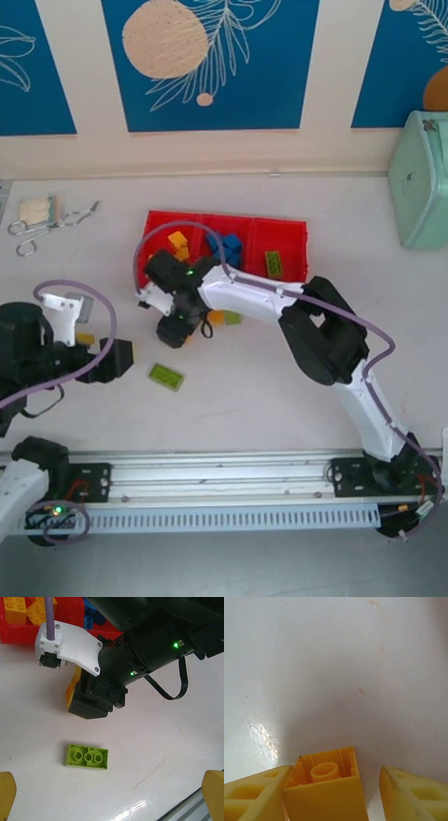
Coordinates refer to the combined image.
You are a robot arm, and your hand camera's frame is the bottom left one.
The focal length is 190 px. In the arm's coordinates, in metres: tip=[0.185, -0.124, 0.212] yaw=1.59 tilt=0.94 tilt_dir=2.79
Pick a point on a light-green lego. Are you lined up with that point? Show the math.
Light-green lego: at (87, 755)
Where the gripper would land if lowered straight down: (45, 787)
Error right in the image ≈ 0.056 m
Error up in the image ≈ 0.046 m
Image right, in the arm's axes = (cos(yaw), sin(yaw)) = (cos(1.59), sin(1.59)) = (-0.019, 1.000)
Image up, in the arm's axes = (-sin(yaw), cos(yaw)) = (-1.000, -0.019)
Move = error right × image right + error up × image up = 0.056 × (-0.019, 1.000) + 0.046 × (-1.000, -0.019) = (-0.047, 0.055) m
New position = tip + move = (0.185, -0.124) + (-0.047, 0.055) = (0.138, -0.069) m
Distance to move = √((-0.047)² + 0.055²) = 0.072 m
Lined up (within 0.02 m)? 0.072 ≥ 0.02, so no
